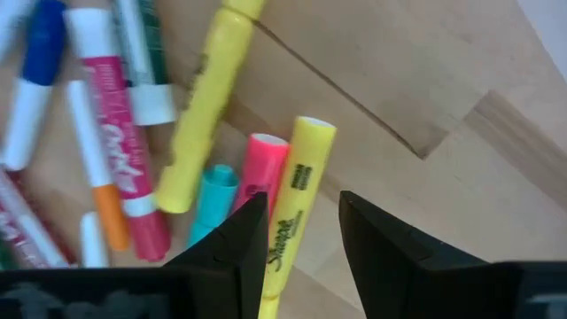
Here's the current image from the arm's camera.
Input: what is distance of the yellow marker located at (305, 159) to the camera
[centimetres] Answer in JSON.
Output: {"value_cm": 13.0}
Input: what is distance of the surface at (440, 29) to the camera
[centimetres] Answer in JSON.
Output: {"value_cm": 12.3}
Input: what is distance of the surface at (186, 224) to the camera
[centimetres] Answer in JSON.
Output: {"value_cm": 15.9}
Input: what is distance of the surface at (302, 92) to the camera
[centimetres] Answer in JSON.
Output: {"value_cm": 13.4}
Input: what is distance of the surface at (244, 128) to the camera
[centimetres] Answer in JSON.
Output: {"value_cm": 14.1}
